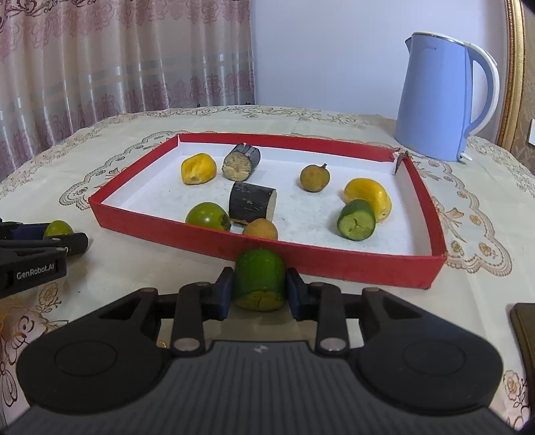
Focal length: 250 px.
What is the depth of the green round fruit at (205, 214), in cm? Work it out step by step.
Actual size ~ 3.2 cm
Endpoints: (189, 211), (229, 219)
Apparent size = sqrt((229 - 189)**2 + (219 - 211)**2) = 41 px
Depth = focal length * actual size / apparent size = 250 * 3.2 / 41 = 19.5 cm
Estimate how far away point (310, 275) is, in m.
0.170
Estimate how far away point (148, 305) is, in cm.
7.5
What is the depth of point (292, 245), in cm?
15.4
